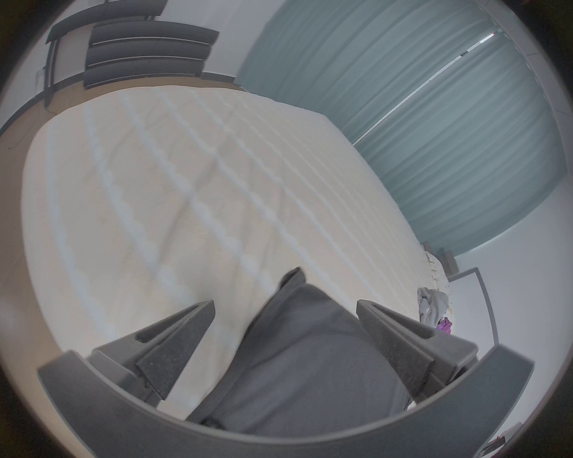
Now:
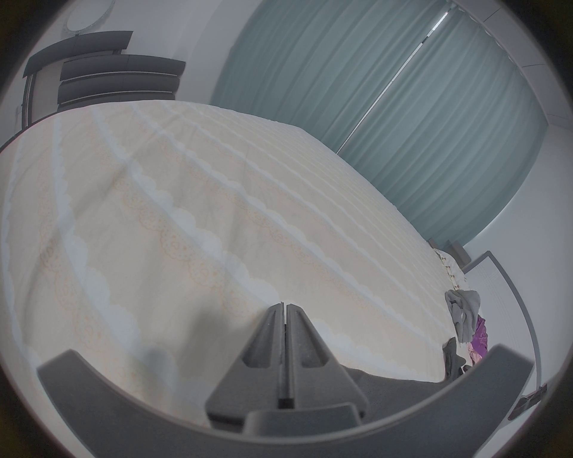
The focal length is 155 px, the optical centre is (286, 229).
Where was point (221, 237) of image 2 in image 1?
[273, 210]
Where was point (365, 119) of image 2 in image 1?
[388, 117]
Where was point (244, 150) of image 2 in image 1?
[281, 148]
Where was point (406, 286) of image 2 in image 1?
[378, 266]
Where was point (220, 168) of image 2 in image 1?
[268, 165]
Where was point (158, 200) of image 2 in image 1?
[241, 185]
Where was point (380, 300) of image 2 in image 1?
[353, 264]
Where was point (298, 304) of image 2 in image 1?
[306, 249]
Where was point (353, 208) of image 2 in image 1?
[352, 201]
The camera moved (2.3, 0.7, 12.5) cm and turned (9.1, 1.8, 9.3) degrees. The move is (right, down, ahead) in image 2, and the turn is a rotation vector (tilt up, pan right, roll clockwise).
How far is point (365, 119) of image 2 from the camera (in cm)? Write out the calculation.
Same point in image 1: (388, 117)
Lens distortion: too large to triangulate
Estimated depth ≈ 105.8 cm
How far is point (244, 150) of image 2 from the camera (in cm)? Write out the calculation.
Same point in image 1: (281, 148)
Lens distortion: too large to triangulate
Estimated depth ≈ 24.8 cm
